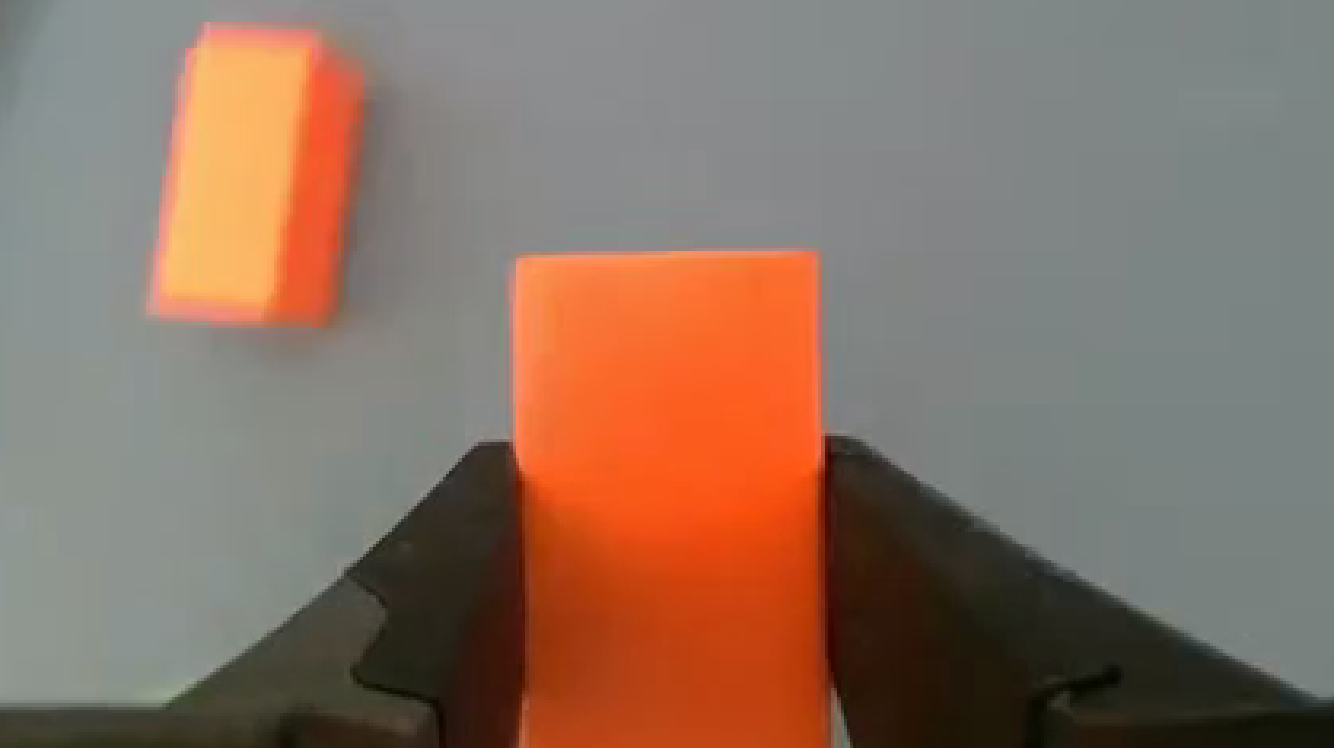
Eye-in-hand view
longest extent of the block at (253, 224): 65mm.
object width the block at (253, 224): 40mm.
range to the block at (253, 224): 225mm.
